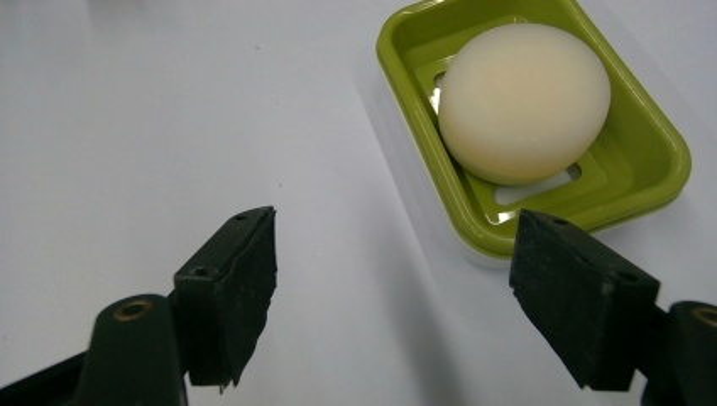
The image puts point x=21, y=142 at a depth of 0.22 m.
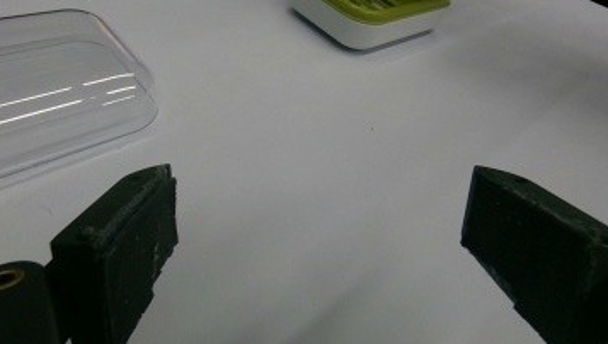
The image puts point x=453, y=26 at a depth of 0.38 m.
